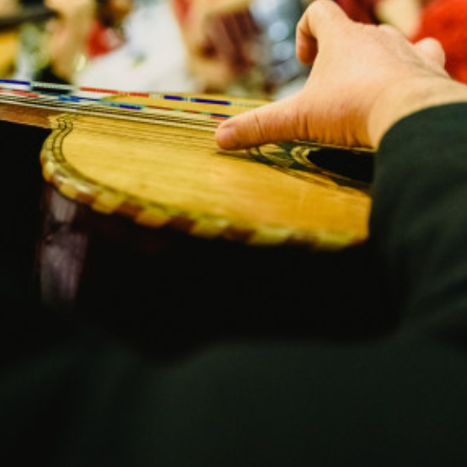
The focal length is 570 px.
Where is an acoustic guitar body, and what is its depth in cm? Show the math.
Position in the image: (205, 235)
Edges: (44, 211), (369, 259)
Apparent span = √((369 − 44)² + (259 − 211)²) = 329 px
Actual span ≈ 26.3 cm
Distance from the camera = focal length × actual span ÷ apparent span = 570 × 26.3 ÷ 329 = 45.6 cm
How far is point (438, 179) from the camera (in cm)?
36.5
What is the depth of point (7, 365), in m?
0.304
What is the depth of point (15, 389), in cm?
29.6
